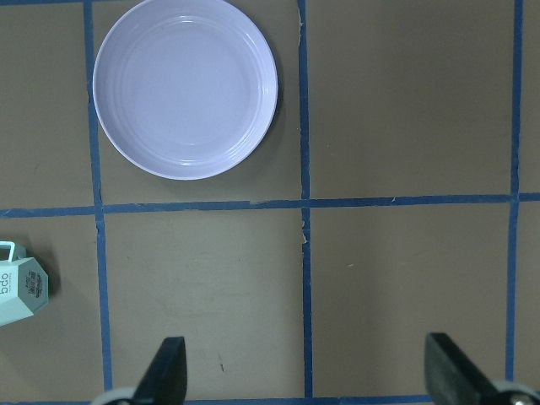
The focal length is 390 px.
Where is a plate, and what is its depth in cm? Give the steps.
Position in the image: (186, 87)
Edges: (93, 90), (278, 90)
Size in pixels = 278 - 93 = 185 px
Real size ~ 20.3 cm
Depth = focal length * real size / size in pixels = 390 * 20.3 / 185 = 42.8 cm
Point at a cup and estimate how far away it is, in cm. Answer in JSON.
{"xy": [18, 291], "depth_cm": 41.0}
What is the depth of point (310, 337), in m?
0.469
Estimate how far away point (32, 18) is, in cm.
44.8
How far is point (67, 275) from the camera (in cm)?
46.8
